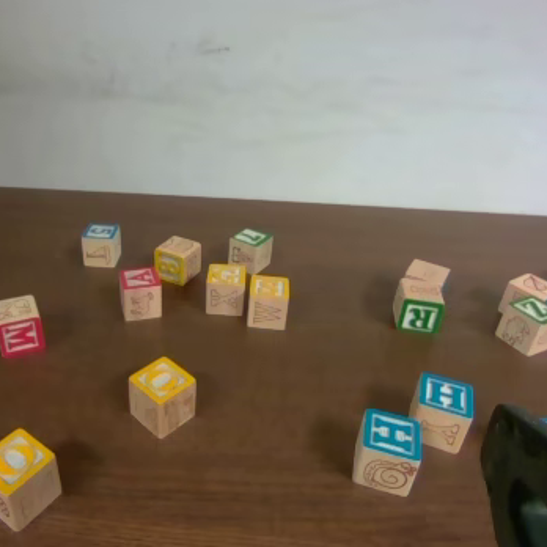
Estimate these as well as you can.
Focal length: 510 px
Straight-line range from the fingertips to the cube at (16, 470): 7.5 inches.
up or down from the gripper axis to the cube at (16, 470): Down.
